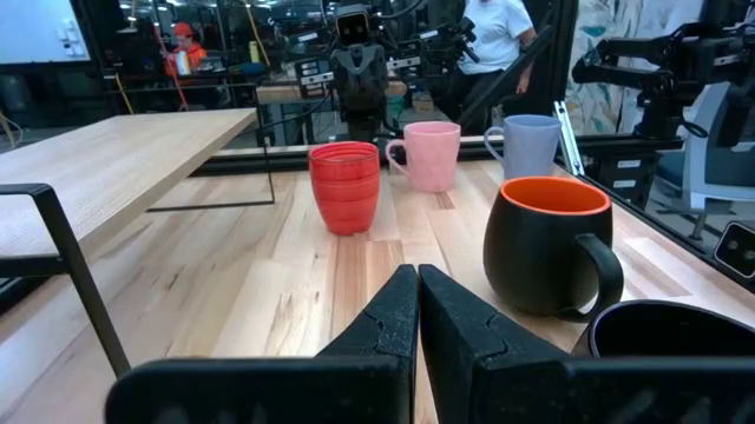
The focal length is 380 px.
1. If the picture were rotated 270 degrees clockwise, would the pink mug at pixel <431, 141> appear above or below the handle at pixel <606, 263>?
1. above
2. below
2.
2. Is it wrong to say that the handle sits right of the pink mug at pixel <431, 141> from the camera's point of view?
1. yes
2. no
2.
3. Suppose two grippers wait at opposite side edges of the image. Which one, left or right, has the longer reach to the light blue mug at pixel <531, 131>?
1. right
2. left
2.
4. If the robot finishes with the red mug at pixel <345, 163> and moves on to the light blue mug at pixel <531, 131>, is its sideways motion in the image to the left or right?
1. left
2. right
2.
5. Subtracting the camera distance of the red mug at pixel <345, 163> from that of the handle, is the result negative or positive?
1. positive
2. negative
2.
